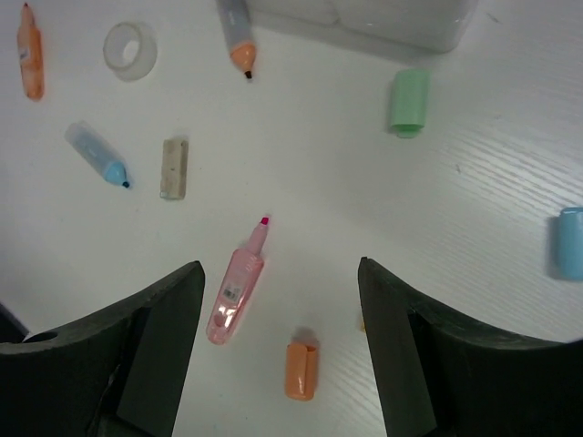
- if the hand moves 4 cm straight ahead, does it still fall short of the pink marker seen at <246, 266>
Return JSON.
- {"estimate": true}
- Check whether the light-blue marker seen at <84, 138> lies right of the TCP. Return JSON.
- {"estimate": false}
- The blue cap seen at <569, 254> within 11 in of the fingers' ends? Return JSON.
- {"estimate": true}
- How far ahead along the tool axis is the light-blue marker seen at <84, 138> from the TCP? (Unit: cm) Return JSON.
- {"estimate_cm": 21.9}
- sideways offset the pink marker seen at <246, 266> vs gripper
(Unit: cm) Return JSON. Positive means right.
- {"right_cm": -3.2}
